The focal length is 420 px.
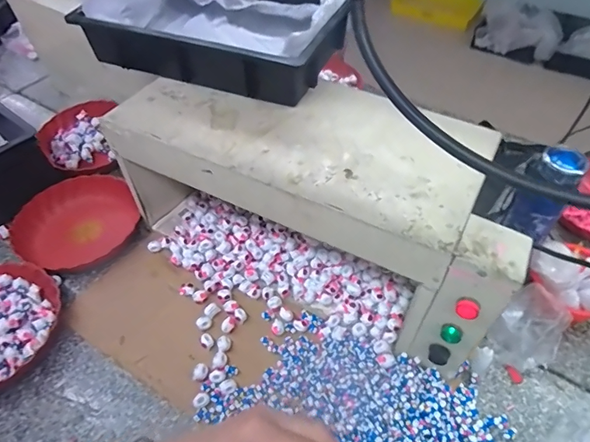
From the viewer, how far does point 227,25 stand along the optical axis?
917mm

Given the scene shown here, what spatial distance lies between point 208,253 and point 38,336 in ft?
1.049

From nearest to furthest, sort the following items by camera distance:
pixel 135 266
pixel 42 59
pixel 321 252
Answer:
pixel 321 252
pixel 135 266
pixel 42 59

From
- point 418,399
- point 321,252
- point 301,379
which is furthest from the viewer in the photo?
point 321,252

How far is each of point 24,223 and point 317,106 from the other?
693 mm

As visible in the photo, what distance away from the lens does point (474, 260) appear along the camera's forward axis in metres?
0.495

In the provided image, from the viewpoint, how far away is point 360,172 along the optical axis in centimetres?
60.1

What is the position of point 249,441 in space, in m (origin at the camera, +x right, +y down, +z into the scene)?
(-0.032, 0.155, 0.298)

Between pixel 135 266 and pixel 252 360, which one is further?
pixel 135 266

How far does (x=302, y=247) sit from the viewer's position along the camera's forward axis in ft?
2.628

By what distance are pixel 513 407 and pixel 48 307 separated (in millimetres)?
827

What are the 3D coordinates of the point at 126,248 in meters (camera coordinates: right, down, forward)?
(-0.355, 0.058, 0.914)

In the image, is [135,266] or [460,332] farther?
[135,266]

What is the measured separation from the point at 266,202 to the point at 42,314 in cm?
49.0

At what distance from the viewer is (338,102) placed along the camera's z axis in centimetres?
72.2

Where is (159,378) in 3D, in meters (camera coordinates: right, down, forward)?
(-0.227, 0.265, 0.721)

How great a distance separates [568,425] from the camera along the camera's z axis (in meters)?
0.610

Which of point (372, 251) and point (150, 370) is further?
point (150, 370)

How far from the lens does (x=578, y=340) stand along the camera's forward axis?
741 mm

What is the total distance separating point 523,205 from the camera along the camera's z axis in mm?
739

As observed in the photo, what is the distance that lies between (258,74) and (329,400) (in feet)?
1.759

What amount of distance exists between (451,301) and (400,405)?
0.187 m

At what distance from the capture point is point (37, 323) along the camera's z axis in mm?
773
